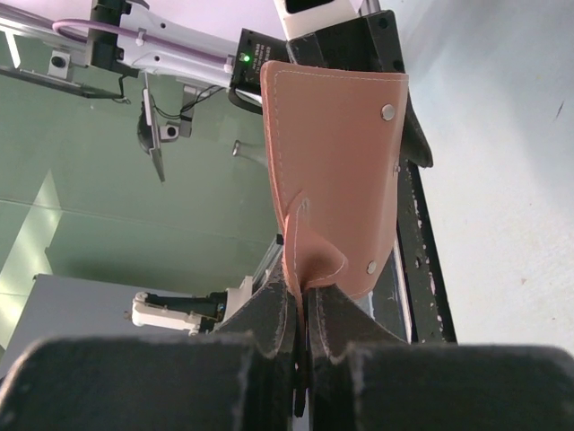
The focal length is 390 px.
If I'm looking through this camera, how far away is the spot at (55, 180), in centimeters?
Around 162.7 cm.
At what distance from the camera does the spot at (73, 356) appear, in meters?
Around 0.033 m.
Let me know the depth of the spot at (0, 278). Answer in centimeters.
Around 223.4 cm.
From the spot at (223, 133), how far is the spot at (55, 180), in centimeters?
Around 74.6 cm.
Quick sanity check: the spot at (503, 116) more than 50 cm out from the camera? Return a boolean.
False
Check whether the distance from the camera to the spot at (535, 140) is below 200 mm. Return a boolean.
False
